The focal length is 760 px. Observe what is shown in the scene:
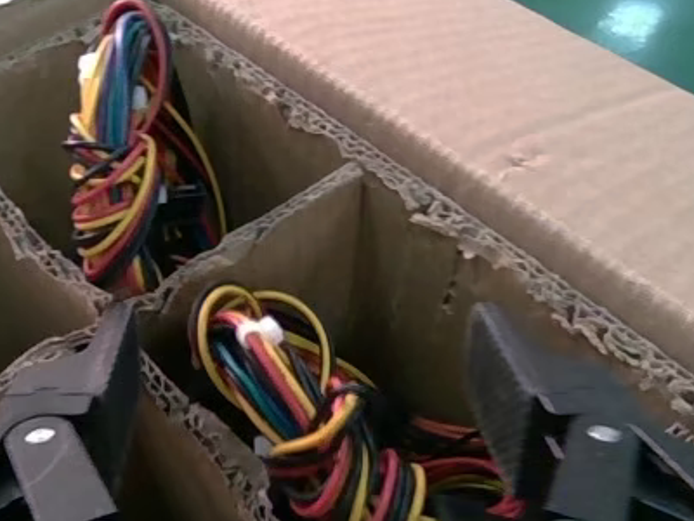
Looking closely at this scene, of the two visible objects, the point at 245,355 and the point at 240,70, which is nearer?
the point at 245,355

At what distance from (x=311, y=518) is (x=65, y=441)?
0.06 meters

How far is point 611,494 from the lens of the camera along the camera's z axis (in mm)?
97

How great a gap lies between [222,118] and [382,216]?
0.07m

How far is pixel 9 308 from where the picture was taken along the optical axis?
0.794 feet

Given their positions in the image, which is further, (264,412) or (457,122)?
(457,122)

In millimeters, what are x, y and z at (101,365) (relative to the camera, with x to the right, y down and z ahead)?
(-41, 17, 122)

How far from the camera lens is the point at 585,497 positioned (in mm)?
96

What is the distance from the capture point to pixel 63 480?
0.306 feet

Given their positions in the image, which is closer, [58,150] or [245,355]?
[245,355]

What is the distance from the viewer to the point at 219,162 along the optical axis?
0.818 ft

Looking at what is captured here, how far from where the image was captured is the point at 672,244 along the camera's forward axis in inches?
7.42

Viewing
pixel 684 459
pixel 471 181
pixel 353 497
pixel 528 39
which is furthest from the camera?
pixel 528 39

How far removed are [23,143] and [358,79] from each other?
10.6 cm

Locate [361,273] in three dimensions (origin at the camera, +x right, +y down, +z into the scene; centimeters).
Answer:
(0.4, 0.4, 22.3)

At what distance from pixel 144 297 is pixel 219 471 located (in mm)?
45

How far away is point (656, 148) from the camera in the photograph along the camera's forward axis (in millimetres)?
226

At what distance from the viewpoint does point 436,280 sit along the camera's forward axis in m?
0.20

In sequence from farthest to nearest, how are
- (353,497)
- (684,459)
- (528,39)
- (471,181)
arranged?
(528,39) > (471,181) > (353,497) > (684,459)

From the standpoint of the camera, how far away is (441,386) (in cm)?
22.2

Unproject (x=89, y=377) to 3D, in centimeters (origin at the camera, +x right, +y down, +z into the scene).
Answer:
(-4.2, 1.9, 11.8)

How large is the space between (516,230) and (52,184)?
15.1cm

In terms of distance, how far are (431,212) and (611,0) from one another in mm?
1751
